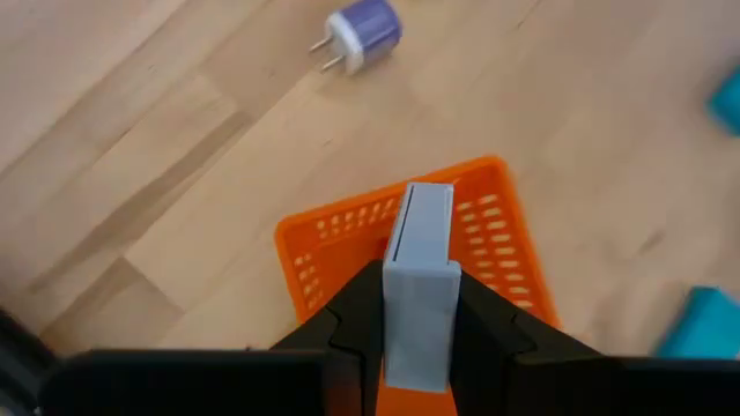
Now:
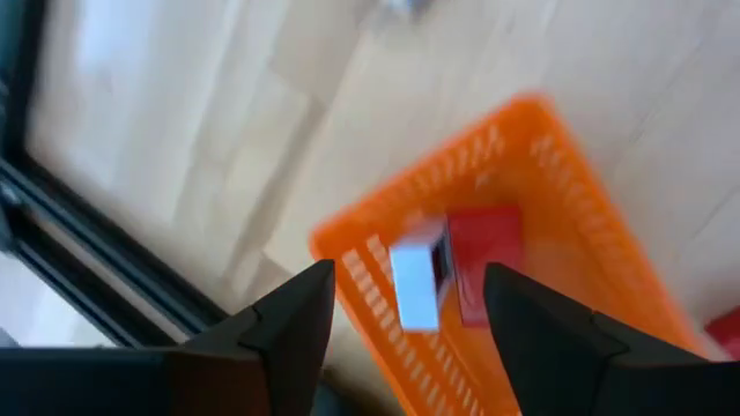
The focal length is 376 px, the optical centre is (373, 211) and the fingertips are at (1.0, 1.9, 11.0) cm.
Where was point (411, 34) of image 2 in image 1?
[347, 90]
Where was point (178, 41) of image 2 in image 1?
out of view
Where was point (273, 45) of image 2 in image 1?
[214, 49]
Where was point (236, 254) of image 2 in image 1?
[80, 249]
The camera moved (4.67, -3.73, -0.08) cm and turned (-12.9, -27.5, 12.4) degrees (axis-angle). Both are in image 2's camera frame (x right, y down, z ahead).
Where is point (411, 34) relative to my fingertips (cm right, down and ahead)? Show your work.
Same point in image 1: (347, 90)
Lens distortion: small
Without the rotation = (347, 90) rotated by (12.9, 27.5, -12.4) degrees = (501, -38)
Parallax in x = 501 - 411 = 90 px
Pixels from centre = 501 - 373 = 128 px
Depth = (focal length * move right - pixels from centre * move ahead) / parallax = (376 * 4.67 - 128 * (-0.08)) / 90 = (1755.92 - (-10.24)) / 90 = 1766.16 / 90 = 19.6 cm
Right of the camera = (x - centre x) * depth / focal length = (411 - 373) * 19.6 / 376 = 2.0 cm
Down from the camera = (y - centre y) * depth / focal length = (34 - 211) * 19.6 / 376 = -9.2 cm
Offset = (right, down, depth) - fingertips = (2.0, -9.2, 19.6) - (1.0, 1.9, 11.0) = (1.0, -11.1, 8.6) cm
If I closed now, would that point be between the fingertips? no
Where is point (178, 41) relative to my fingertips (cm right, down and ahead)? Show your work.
Same point in image 1: out of view, so can't triangulate
Estimated depth ~ 24.1 cm
Right of the camera ~ -12.7 cm
Down from the camera ~ -11.1 cm
Offset = (right, down, depth) - fingertips = (-12.7, -11.1, 24.1) - (1.0, 1.9, 11.0) = (-13.7, -13.0, 13.1) cm
If I closed now, would that point be between the fingertips? no
